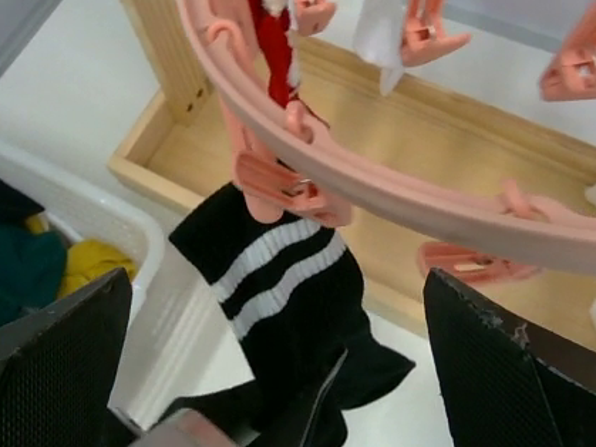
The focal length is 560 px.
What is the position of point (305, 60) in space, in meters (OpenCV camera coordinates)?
(0.008, -0.187, 0.632)

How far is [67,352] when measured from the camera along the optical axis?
104mm

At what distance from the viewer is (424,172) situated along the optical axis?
1.953 feet

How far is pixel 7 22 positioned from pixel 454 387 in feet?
2.66

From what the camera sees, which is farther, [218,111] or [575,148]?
[218,111]

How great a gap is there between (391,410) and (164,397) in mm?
213

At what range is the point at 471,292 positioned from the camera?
4.94 inches

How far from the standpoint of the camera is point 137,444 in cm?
14.4

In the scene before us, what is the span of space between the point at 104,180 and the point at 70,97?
127 mm

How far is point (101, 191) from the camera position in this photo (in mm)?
498

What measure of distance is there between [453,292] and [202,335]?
0.45 m

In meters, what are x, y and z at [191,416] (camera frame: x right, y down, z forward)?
(-0.030, 0.054, 0.158)

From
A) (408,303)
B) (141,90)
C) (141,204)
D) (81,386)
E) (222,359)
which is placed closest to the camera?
(81,386)

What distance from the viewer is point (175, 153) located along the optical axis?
0.62m

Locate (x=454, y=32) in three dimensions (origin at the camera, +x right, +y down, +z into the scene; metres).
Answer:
(0.189, -0.231, 0.666)

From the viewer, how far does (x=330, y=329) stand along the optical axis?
0.28m

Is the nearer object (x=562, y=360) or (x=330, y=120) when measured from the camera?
(x=562, y=360)

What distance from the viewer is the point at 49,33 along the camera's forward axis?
2.292 ft

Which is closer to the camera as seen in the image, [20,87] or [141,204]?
[141,204]

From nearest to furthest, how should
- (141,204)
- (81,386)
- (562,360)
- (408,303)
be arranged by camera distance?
(562,360) → (81,386) → (408,303) → (141,204)

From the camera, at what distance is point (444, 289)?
0.13m

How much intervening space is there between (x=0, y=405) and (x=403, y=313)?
0.45 metres

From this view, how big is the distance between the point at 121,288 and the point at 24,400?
0.05m
